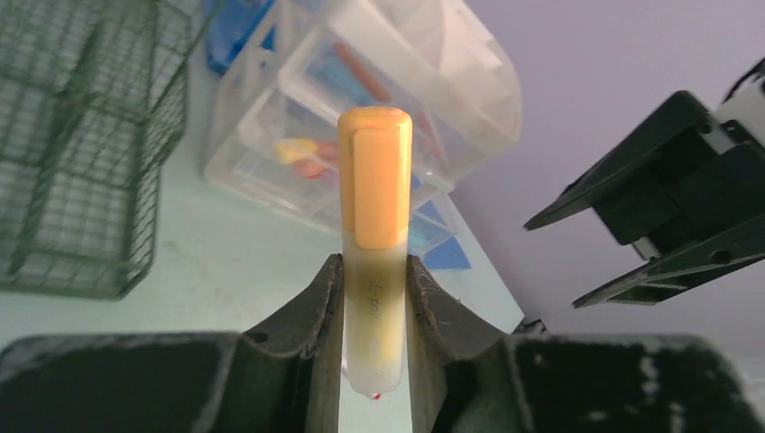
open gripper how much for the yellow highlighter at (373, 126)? 2.2 centimetres
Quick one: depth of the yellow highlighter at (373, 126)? 11.5 centimetres
